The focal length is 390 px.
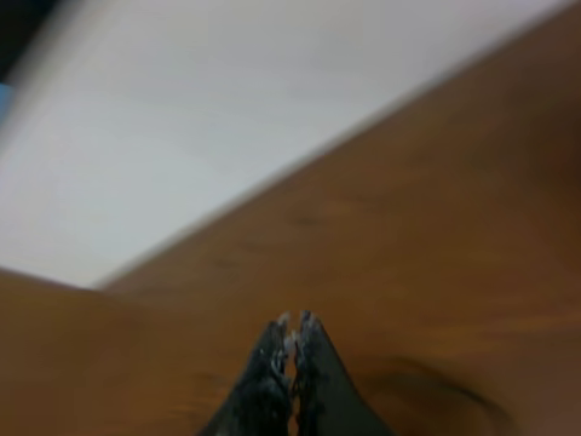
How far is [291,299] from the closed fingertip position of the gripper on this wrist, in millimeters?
469

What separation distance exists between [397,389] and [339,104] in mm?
378

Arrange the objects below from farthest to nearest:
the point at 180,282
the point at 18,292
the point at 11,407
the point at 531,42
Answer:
1. the point at 18,292
2. the point at 11,407
3. the point at 180,282
4. the point at 531,42

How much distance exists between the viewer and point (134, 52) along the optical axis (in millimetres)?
475

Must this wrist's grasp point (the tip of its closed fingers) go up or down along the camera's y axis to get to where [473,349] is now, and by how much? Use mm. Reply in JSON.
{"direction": "down", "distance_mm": 93}

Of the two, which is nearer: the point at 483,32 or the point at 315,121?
the point at 483,32

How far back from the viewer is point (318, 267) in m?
0.548

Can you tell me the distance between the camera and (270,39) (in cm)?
47.5

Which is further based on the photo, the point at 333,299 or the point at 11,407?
the point at 11,407

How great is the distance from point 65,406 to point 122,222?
453mm

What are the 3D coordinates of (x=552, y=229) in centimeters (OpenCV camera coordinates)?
(25.1, 1.1, 37.9)

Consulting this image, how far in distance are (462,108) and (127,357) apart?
2.416 ft

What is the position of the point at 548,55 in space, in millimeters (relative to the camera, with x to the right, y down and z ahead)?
(294, -185, 448)

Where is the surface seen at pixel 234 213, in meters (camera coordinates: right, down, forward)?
(-0.104, -0.008, 0.722)

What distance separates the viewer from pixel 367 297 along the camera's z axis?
0.481 metres

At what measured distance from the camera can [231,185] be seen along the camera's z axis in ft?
2.315

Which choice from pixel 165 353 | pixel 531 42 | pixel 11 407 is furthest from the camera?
pixel 11 407

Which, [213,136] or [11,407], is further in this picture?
[11,407]

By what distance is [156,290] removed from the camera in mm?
799

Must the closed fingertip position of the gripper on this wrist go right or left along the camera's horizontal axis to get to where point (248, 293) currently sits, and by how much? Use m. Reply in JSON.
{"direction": "left", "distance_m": 0.064}

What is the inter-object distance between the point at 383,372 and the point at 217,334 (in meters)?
0.295

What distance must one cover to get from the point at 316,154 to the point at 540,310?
0.383 meters

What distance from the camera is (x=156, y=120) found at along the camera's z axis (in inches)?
22.32

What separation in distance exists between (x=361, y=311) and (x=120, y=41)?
0.436m

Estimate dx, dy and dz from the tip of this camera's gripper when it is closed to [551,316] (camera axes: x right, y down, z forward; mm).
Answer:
(236, 54, 259)

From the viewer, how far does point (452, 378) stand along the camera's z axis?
15.23 inches

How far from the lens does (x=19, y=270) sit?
91.8 centimetres
